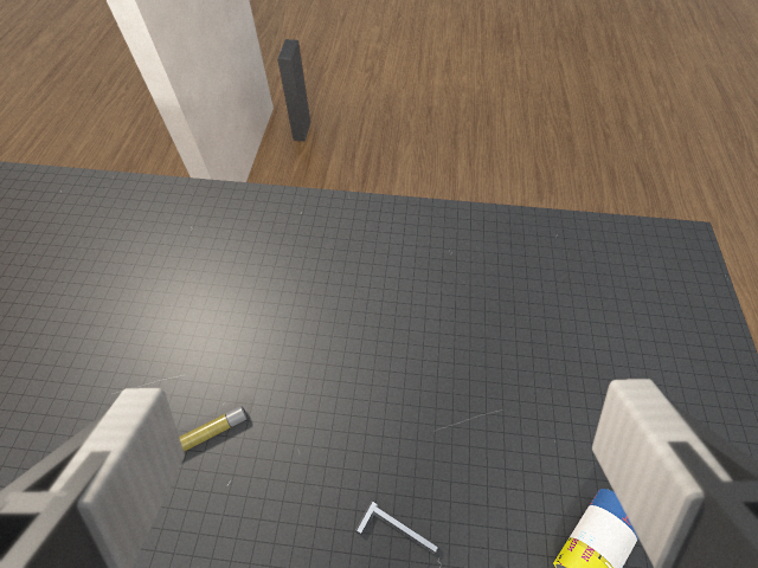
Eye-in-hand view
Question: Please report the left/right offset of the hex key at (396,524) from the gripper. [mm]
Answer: 11 millimetres right.

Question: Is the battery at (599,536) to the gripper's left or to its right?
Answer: Right.

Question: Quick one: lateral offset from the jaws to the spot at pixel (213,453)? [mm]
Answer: 129 millimetres left.

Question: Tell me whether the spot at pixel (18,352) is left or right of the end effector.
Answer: Left.

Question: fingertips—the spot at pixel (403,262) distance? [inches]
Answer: 14.3 inches.

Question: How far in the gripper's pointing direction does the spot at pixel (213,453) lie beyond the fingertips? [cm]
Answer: 18.3 centimetres.

